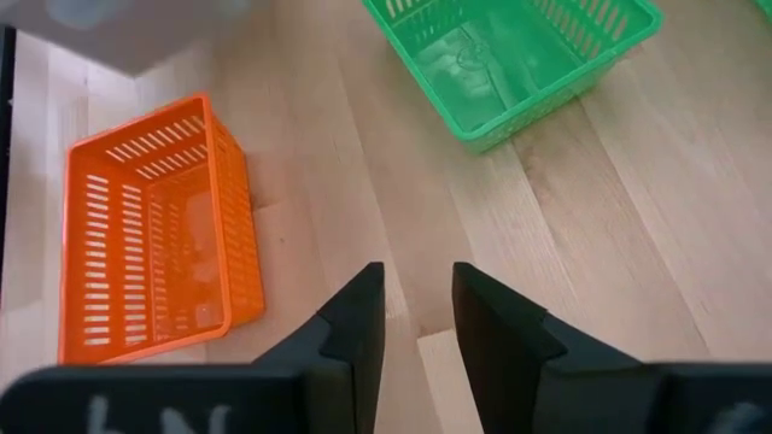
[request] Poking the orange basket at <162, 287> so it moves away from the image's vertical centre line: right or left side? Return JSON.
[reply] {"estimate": "right"}
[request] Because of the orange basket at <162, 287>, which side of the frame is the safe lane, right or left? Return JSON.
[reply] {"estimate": "right"}
